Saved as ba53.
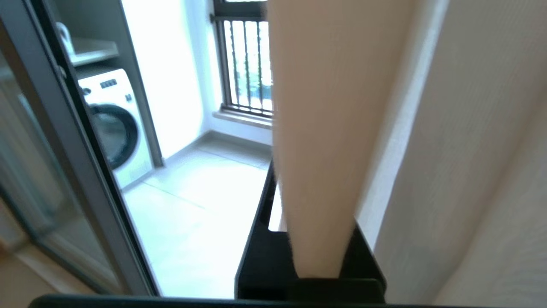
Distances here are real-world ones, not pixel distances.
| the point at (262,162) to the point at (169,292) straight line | 1.27 metres |
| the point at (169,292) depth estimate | 1.39 metres |
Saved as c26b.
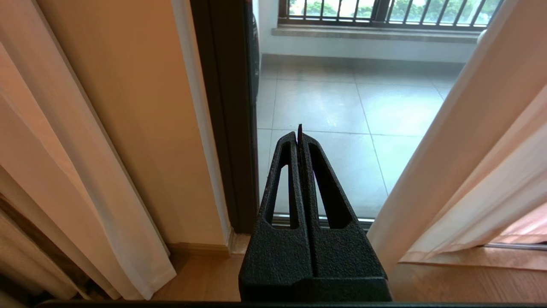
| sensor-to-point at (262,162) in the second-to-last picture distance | 2.41 metres |
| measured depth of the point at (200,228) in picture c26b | 1.03 metres |
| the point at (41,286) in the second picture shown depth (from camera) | 0.94 metres |
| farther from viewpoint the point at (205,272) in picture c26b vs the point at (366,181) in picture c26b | The point at (366,181) in picture c26b |
